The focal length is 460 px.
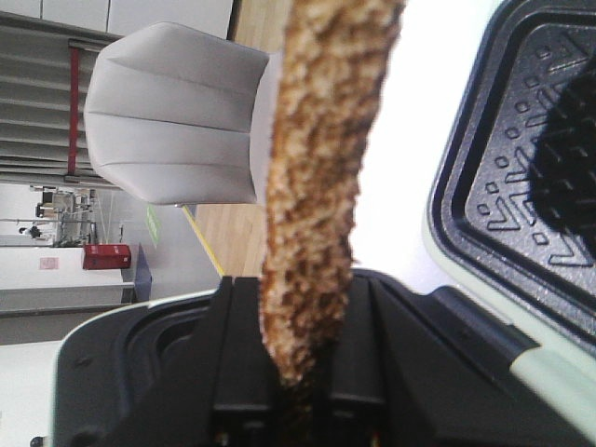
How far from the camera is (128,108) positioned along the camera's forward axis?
4.236ft

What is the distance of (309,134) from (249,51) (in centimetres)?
129.2

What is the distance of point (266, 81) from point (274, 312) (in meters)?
1.287

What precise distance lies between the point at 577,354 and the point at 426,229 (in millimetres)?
96

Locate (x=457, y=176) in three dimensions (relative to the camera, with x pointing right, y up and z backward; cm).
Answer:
(8.3, 1.4, -24.0)

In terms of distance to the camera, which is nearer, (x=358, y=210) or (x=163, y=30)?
(x=358, y=210)

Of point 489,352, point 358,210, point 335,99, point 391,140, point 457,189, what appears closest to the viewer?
point 335,99

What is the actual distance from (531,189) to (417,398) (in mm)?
166

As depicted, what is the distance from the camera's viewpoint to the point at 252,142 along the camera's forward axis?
1381 millimetres

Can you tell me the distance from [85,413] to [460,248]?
0.179 meters

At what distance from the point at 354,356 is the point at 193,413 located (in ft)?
0.104

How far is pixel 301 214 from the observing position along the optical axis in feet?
0.238

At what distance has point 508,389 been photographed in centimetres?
17.7

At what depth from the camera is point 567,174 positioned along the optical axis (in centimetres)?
19.3

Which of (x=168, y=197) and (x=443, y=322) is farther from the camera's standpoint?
(x=168, y=197)

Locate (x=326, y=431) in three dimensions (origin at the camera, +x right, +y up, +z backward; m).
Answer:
(0.005, -0.041, -0.082)

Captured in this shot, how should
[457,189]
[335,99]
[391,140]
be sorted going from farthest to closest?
[391,140]
[457,189]
[335,99]

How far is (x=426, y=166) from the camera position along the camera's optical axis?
0.324 metres

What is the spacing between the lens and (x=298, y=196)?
7.1 cm

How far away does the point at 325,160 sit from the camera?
0.069 m

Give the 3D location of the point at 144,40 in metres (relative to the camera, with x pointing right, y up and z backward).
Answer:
(-0.402, 0.423, -1.199)

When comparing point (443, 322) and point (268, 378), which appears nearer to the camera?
point (268, 378)

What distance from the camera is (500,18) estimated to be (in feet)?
0.721
